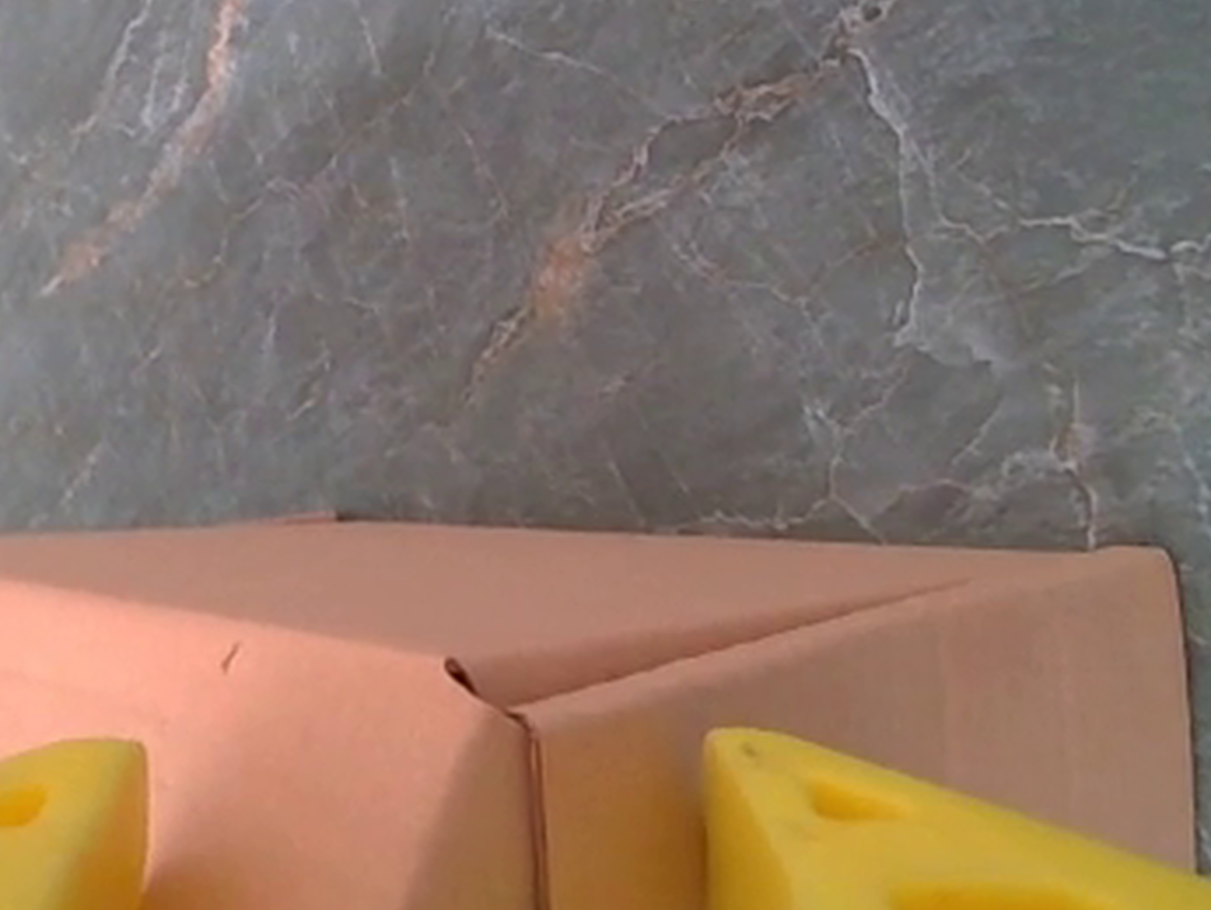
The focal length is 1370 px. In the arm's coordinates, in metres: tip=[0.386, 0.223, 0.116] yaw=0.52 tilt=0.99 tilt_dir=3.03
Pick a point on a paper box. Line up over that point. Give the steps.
Paper box: at (421, 733)
Spot straight below the gripper: (429, 797)
Offset right in the picture ≈ 0.008 m
Offset up in the picture ≈ 0.007 m
Picture right, in the arm's axes = (cos(yaw), sin(yaw)) = (cos(0.52), sin(0.52)) = (0.868, 0.497)
Picture up, in the arm's axes = (-sin(yaw), cos(yaw)) = (-0.497, 0.868)
Move = offset right · picture right + offset up · picture up = 0.008 · (0.868, 0.497) + 0.007 · (-0.497, 0.868) = (0.003, 0.010) m
Target = tip + move = (0.386, 0.223) + (0.003, 0.010) = (0.389, 0.233) m
Length of the move = √(0.003² + 0.010²) = 0.010 m
Lined up already (within 0.02 m)? 0.010 < 0.02, so yes
